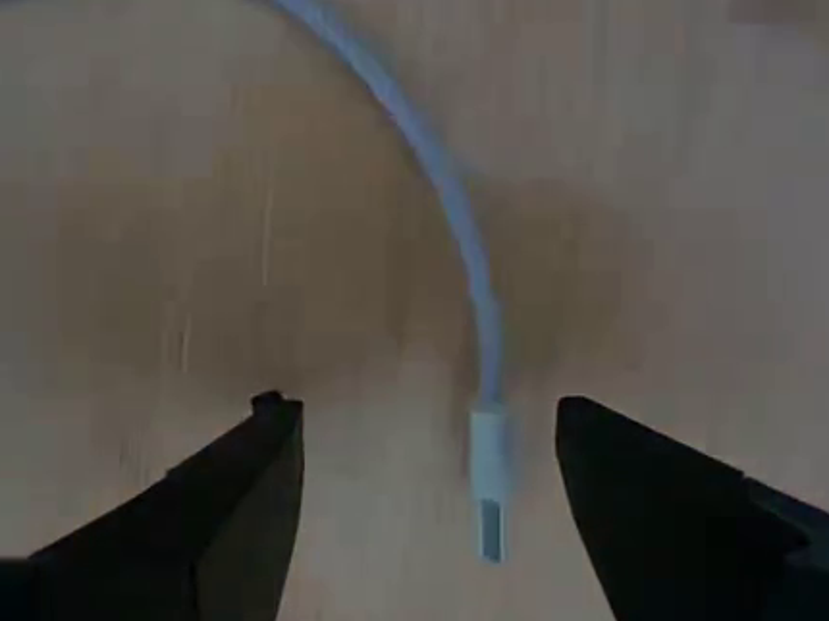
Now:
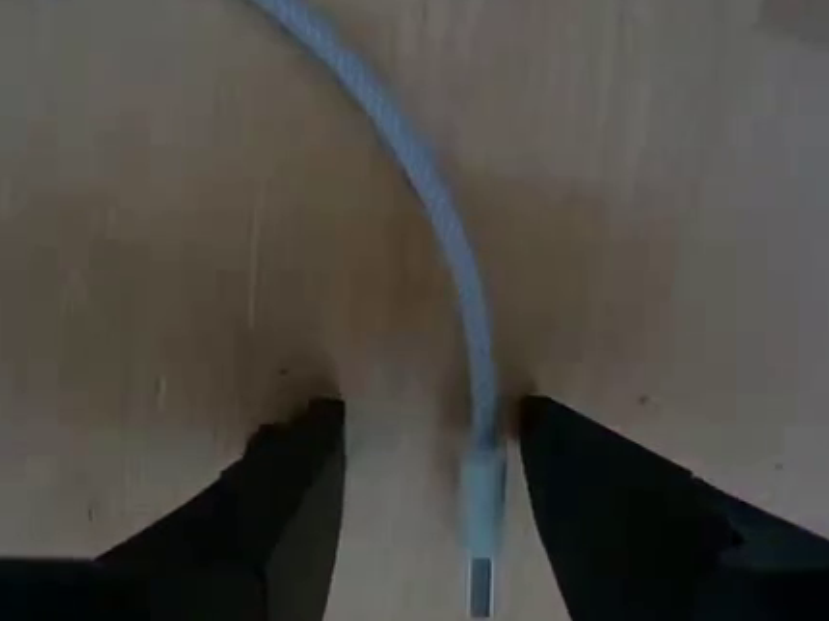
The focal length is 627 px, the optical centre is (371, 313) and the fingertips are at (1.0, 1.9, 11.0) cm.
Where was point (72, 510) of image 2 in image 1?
[106, 455]
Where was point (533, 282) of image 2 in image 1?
[530, 264]
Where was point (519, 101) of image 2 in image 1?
[511, 102]
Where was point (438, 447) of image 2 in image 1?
[445, 407]
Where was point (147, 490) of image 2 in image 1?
[176, 438]
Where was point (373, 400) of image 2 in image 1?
[381, 366]
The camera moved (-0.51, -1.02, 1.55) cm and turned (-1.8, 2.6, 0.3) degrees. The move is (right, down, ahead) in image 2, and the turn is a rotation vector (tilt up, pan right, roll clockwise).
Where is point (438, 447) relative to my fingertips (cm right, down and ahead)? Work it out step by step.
Same point in image 1: (445, 407)
Lens distortion: small
Without the rotation = (445, 407) rotated by (1.8, -2.6, -0.3) degrees = (416, 386)
Parallax in y = 386 − 447 = -61 px
Pixels from centre = 386 − 313 = 73 px
Depth = (focal length × move down − pixels from centre × move ahead) / parallax = (627 × (-1.02) − 73 × 1.55) / (-61) = (-639.54 − 113.15) / (-61) = -752.69 / (-61) = 12.3 cm
Right of the camera = (x − centre x) × depth / focal length = (438 − 371) × 12.3 / 627 = 1.3 cm
Down from the camera = (y − centre y) × depth / focal length = (447 − 313) × 12.3 / 627 = 2.6 cm
Offset = (right, down, depth) − fingertips = (1.3, 2.6, 12.3) − (1.0, 1.9, 11.0) = (0.3, 0.7, 1.3) cm
Between the fingers? maybe
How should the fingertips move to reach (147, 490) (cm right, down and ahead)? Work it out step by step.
Same point in image 1: (176, 438)
Lens distortion: small
Without the rotation = (176, 438) rotated by (1.8, -2.6, -0.3) degrees = (146, 420)
Parallax in y = 420 − 490 = -70 px
Pixels from centre = 420 − 313 = 107 px
Depth = (focal length × move down − pixels from centre × move ahead) / parallax = (627 × (-1.02) − 107 × 1.55) / (-70) = (-639.54 − 165.85) / (-70) = -805.39 / (-70) = 11.5 cm
Right of the camera = (x − centre x) × depth / focal length = (147 − 371) × 11.5 / 627 = -4.1 cm
Down from the camera = (y − centre y) × depth / focal length = (490 − 313) × 11.5 / 627 = 3.2 cm
Offset = (right, down, depth) − fingertips = (-4.1, 3.2, 11.5) − (1.0, 1.9, 11.0) = (-5.1, 1.3, 0.5) cm
Between the fingers? no
